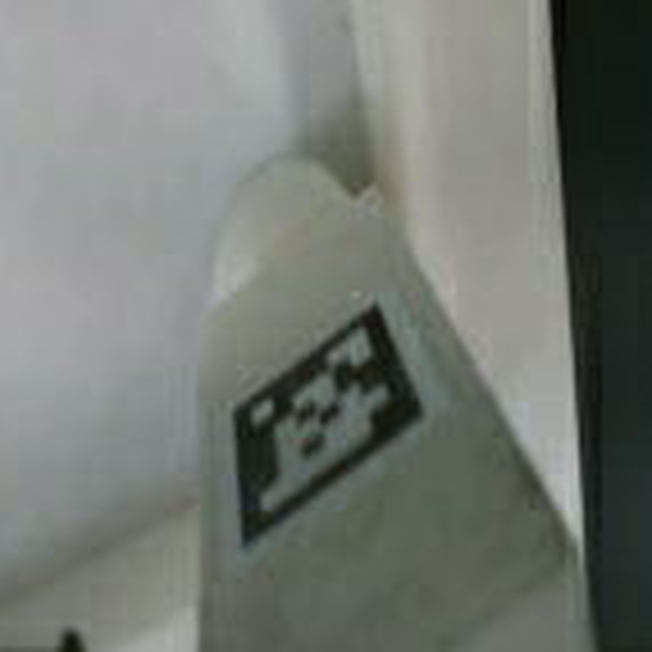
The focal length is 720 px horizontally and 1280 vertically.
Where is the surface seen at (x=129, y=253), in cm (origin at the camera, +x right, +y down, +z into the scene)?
(-3.9, -0.8, 14.0)

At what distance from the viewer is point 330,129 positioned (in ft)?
0.469

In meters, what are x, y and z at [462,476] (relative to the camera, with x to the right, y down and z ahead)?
(0.013, 0.008, 0.069)

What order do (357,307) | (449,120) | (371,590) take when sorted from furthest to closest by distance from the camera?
(449,120) → (357,307) → (371,590)

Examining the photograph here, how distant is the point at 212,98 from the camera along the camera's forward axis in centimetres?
13.8

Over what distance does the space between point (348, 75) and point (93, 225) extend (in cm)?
5.3

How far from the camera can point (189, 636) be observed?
5.13 inches

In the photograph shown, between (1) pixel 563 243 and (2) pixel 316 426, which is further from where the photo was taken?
(1) pixel 563 243

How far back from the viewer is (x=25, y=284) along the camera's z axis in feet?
0.451

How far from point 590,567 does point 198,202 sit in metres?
0.104

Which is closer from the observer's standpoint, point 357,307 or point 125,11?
point 357,307

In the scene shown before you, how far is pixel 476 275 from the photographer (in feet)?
0.416

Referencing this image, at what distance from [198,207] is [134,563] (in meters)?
0.043

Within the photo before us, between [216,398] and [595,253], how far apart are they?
99 mm

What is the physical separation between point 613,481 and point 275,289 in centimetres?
10.0

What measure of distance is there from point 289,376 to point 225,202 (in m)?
0.056

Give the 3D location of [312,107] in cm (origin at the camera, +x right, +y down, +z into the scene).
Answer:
(-0.3, -2.4, 14.2)

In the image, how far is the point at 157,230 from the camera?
0.140 metres

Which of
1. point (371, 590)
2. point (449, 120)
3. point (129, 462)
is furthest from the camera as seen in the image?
point (129, 462)

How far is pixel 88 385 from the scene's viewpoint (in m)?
0.143

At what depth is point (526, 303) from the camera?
0.129m

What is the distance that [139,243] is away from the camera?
140 millimetres

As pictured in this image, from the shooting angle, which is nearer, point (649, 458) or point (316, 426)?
point (316, 426)
